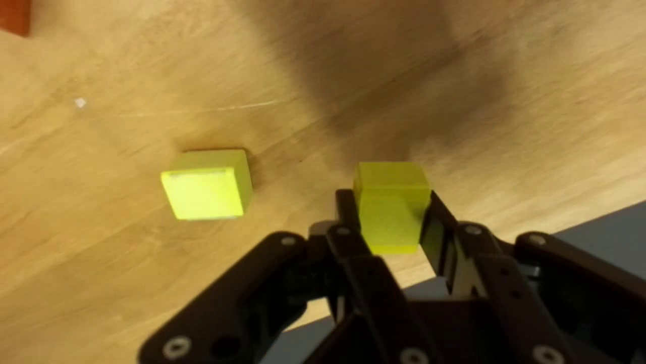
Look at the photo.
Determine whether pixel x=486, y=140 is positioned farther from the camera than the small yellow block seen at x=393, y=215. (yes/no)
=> Yes.
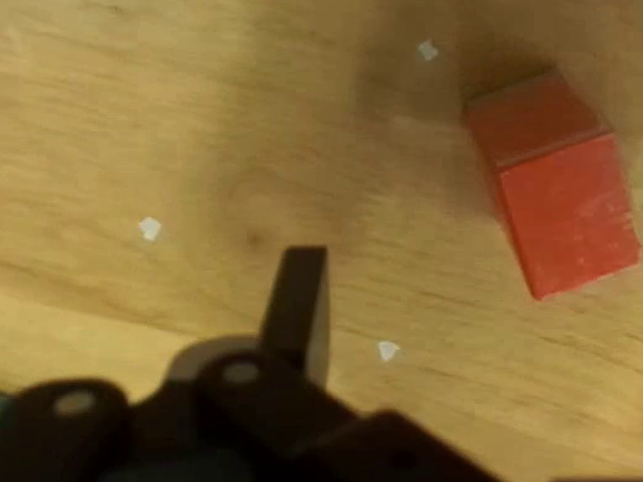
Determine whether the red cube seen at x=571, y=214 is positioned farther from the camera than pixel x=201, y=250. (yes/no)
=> No.
